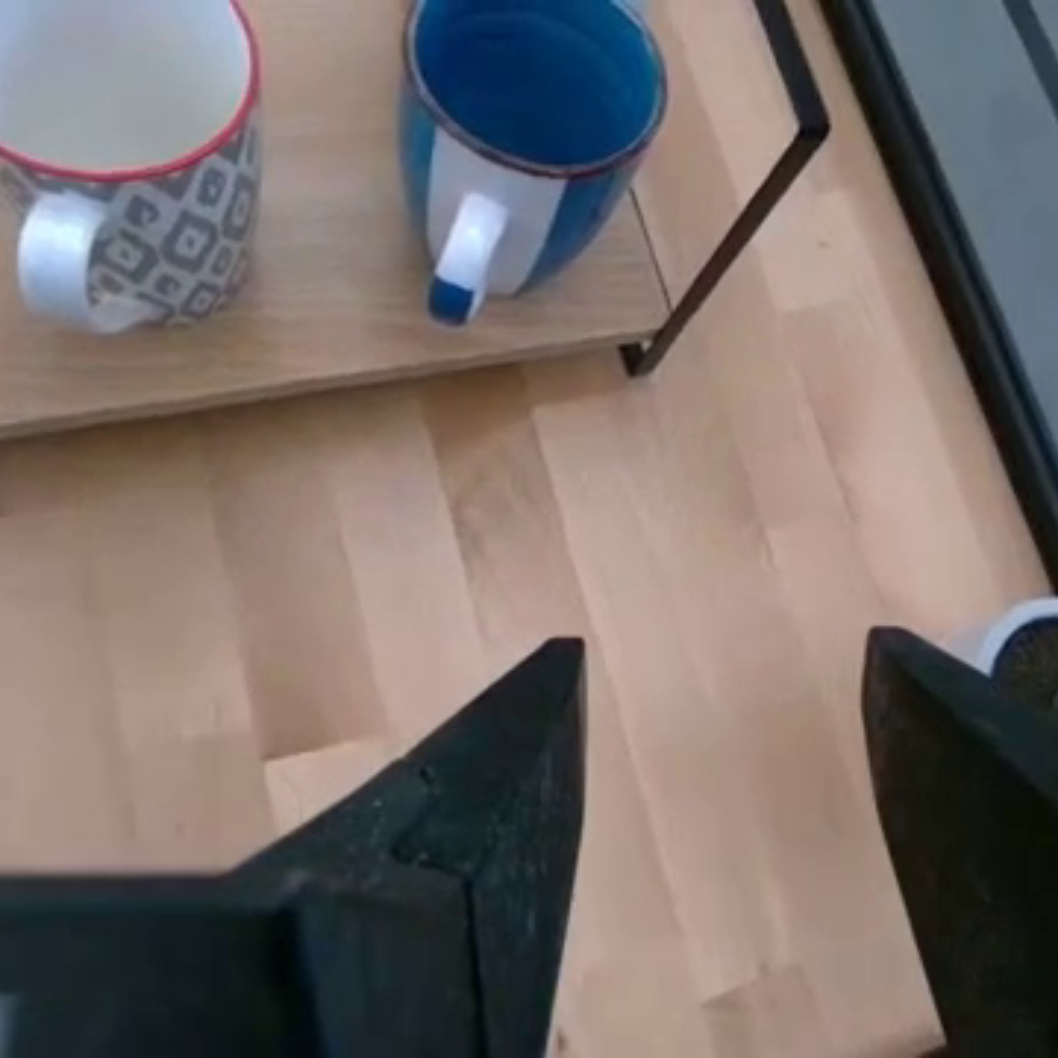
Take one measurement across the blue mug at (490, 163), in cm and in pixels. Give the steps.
Physical size ≈ 8.2 cm
Opposite edges: (404, 163), (639, 163)
Apparent size = 639 - 404 = 235 px
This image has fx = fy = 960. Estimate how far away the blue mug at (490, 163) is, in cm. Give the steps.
Depth = focal length × physical size / apparent size = 960 × 8.2 / 235 = 33.5 cm
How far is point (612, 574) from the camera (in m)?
0.412
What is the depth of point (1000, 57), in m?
2.083
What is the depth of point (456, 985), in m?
0.057
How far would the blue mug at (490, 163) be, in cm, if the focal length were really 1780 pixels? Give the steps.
Depth = focal length × physical size / apparent size = 1780 × 8.2 / 235 = 62.1 cm
